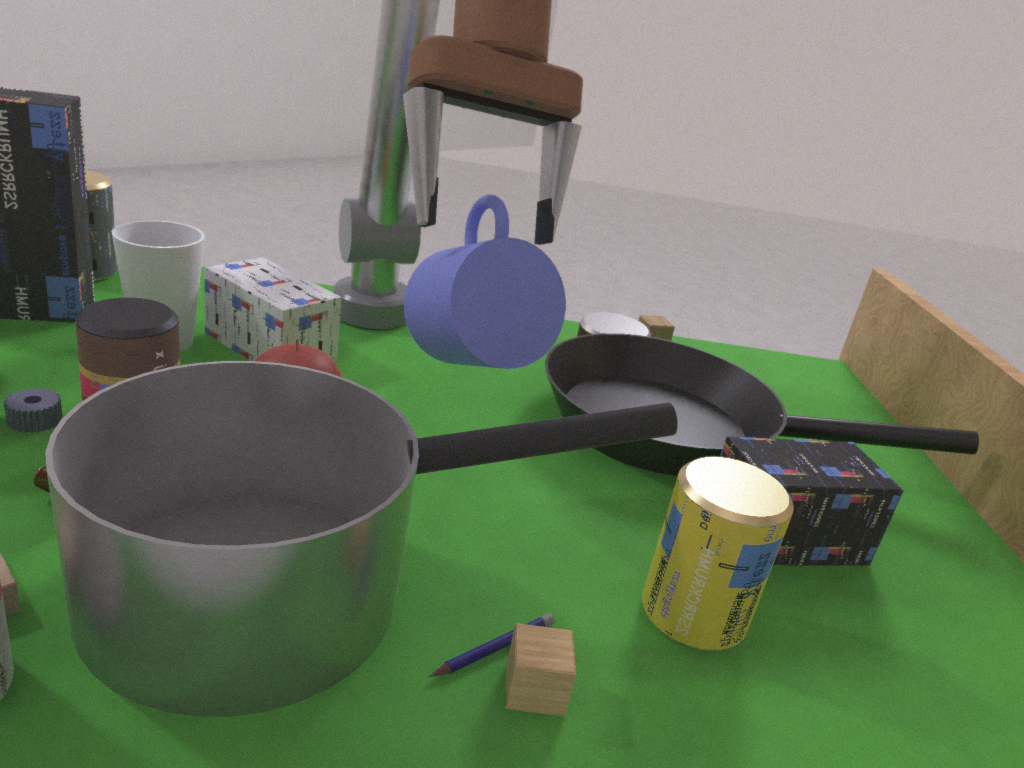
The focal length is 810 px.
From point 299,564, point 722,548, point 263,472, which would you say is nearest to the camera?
point 299,564

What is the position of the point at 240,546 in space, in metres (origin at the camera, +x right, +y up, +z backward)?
(-0.128, -0.077, -0.382)

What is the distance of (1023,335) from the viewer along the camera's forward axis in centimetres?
370.8

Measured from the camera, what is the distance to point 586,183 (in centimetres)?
513.8

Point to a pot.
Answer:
(250, 488)

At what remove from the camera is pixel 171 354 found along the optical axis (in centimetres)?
57.5

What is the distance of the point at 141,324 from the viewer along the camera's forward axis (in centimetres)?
55.6

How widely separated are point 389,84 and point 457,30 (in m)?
0.220

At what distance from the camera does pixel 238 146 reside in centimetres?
418.9

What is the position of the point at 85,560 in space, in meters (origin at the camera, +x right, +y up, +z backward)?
(-0.211, -0.087, -0.400)

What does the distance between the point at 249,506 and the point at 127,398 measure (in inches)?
4.94

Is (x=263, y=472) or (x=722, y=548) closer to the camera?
(x=722, y=548)

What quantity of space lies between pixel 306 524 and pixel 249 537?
4.1 centimetres

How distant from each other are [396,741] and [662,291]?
3.129m

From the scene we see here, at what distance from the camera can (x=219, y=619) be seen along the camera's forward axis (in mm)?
399

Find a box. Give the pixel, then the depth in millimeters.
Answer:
(268, 309), 753 millimeters

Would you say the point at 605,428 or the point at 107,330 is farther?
the point at 107,330

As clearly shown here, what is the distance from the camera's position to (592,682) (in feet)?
1.624

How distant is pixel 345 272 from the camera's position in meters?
3.019
